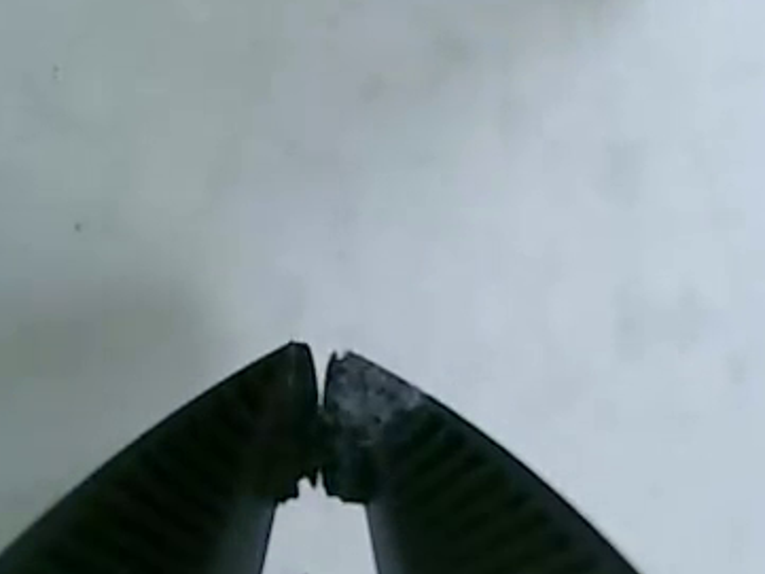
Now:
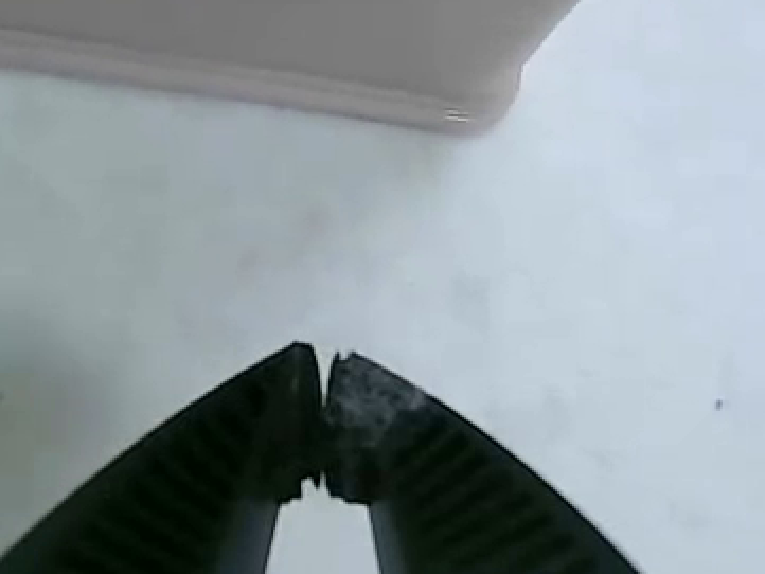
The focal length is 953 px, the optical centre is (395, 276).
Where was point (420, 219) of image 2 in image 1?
[574, 67]
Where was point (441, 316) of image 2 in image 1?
[581, 189]
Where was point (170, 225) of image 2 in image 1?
[283, 42]
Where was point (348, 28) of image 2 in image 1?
out of view
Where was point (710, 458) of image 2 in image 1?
out of view
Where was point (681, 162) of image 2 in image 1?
out of view
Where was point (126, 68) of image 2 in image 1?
out of view
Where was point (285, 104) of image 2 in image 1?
out of view
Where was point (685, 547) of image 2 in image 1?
out of view
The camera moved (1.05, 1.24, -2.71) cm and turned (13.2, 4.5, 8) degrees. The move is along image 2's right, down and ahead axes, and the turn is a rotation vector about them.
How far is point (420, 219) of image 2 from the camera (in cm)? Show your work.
In image 1: (574, 67)
Lens distortion: small
Corrected for the turn = (574, 67) rotated by (-13.2, -4.5, -8) degrees = (479, 273)
Disparity in x = 479 - 420 = 59 px
Pixels from centre = 479 - 395 = 84 px
Depth = (focal length * move right - pixels from centre * move ahead) / disparity = (953 * 1.05 - 84 * (-2.71)) / 59 = (1000.65 - (-227.64)) / 59 = 1228.29 / 59 = 20.8 cm
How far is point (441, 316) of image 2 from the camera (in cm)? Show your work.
In image 1: (581, 189)
Lens distortion: small
Corrected for the turn = (581, 189) rotated by (-13.2, -4.5, -8) degrees = (506, 389)
Disparity in y = 389 - 316 = 73 px
Pixels from centre = 389 - 276 = 113 px
Depth = (focal length * move down - pixels from centre * move ahead) / disparity = (953 * 1.24 - 113 * (-2.71)) / 73 = (1181.72 - (-306.23)) / 73 = 1487.95 / 73 = 20.4 cm
